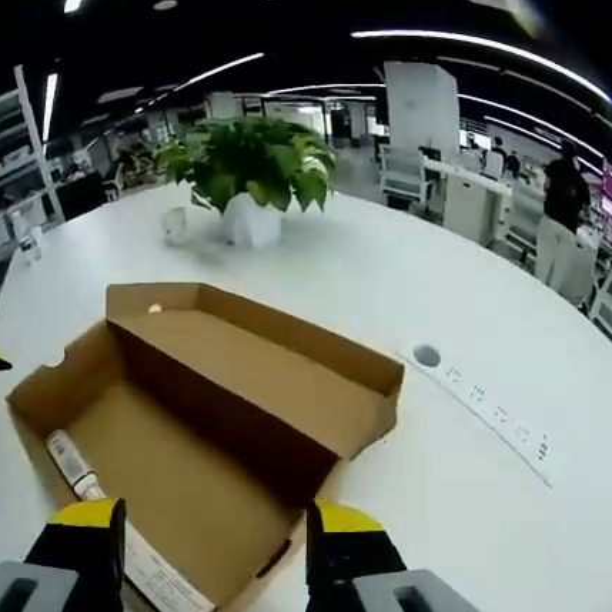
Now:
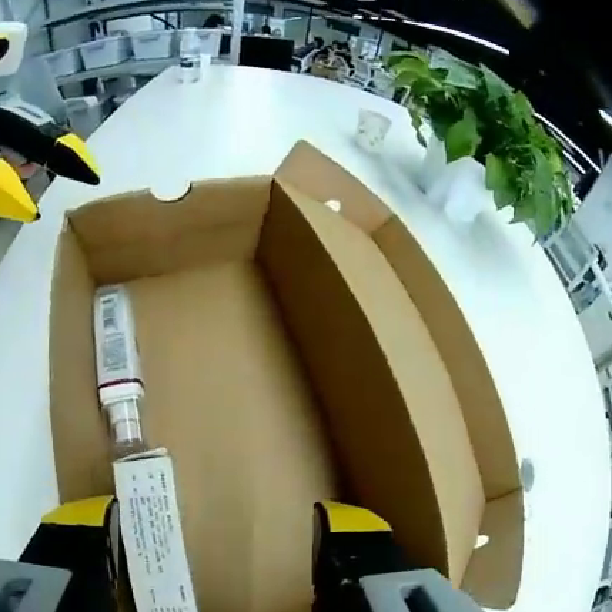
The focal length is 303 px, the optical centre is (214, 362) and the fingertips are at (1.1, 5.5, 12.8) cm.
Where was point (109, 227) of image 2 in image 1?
[33, 397]
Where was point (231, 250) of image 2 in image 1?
[111, 376]
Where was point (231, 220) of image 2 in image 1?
[100, 358]
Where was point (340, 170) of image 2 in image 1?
[143, 285]
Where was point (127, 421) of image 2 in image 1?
[97, 496]
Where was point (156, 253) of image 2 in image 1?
[68, 401]
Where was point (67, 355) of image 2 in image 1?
[48, 476]
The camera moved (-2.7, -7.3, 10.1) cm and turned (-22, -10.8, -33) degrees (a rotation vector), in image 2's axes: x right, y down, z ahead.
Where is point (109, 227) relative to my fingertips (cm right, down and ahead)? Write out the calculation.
In image 1: (33, 397)
Lens distortion: too large to triangulate
Depth by eye ≈ 19.1 cm
Right of the camera ≈ -7.5 cm
Down from the camera ≈ -9.7 cm
From the fingertips = (right, down, depth) − fingertips = (-7.5, -9.7, 19.1) − (1.1, 5.5, 12.8) = (-8.6, -15.2, 6.3) cm
Would the fingertips close on that exact spot? no
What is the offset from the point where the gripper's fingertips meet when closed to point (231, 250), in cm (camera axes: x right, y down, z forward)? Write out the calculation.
In image 1: (111, 376)
Lens distortion: too large to triangulate
Depth by eye ≈ 24.5 cm
Right of the camera ≈ 1.5 cm
Down from the camera ≈ -9.6 cm
From the fingertips = (right, down, depth) − fingertips = (1.5, -9.6, 24.5) − (1.1, 5.5, 12.8) = (0.4, -15.1, 11.7) cm
Would the fingertips close on that exact spot? no
